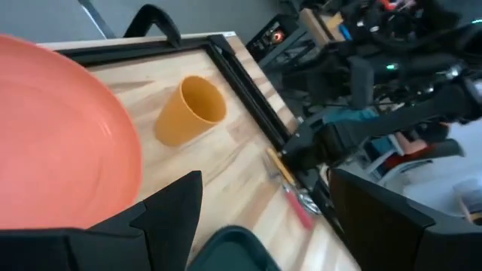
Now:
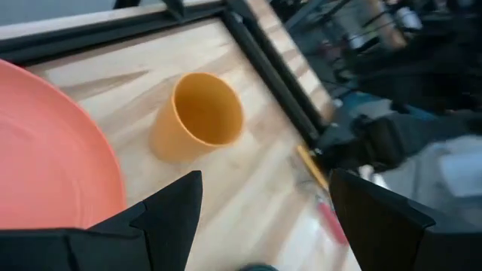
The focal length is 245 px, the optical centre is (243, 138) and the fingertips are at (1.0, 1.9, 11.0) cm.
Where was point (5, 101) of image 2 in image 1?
[65, 88]
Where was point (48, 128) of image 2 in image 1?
[90, 110]
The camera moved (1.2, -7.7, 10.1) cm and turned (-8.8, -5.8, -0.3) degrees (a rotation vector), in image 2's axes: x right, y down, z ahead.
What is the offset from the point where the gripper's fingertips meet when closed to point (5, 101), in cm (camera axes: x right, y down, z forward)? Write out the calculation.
In image 1: (65, 88)
Lens distortion: small
Without the rotation = (65, 88) rotated by (8.8, 5.8, 0.3) degrees = (94, 51)
Parallax in x = 94 - 5 = 89 px
Pixels from centre = 94 - 243 = -149 px
Depth = (focal length * move right - pixels from centre * move ahead) / parallax = (245 * 1.2 - (-149) * 10.1) / 89 = (294 - (-1504.9)) / 89 = 1798.9 / 89 = 20.2 cm
Right of the camera ~ -19.9 cm
Down from the camera ~ -3.1 cm
Offset = (right, down, depth) - fingertips = (-19.9, -3.1, 20.2) - (1.0, 1.9, 11.0) = (-20.9, -5.0, 9.2) cm
Between the fingers? no
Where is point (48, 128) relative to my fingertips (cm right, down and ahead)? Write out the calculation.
In image 1: (90, 110)
Lens distortion: small
Without the rotation = (90, 110) rotated by (8.8, 5.8, 0.3) degrees = (119, 73)
Parallax in x = 119 - 48 = 71 px
Pixels from centre = 119 - 243 = -124 px
Depth = (focal length * move right - pixels from centre * move ahead) / parallax = (245 * 1.2 - (-124) * 10.1) / 71 = (294 - (-1252.4)) / 71 = 1546.4 / 71 = 21.8 cm
Right of the camera ~ -17.6 cm
Down from the camera ~ -0.9 cm
Offset = (right, down, depth) - fingertips = (-17.6, -0.9, 21.8) - (1.0, 1.9, 11.0) = (-18.6, -2.8, 10.8) cm
Between the fingers? no
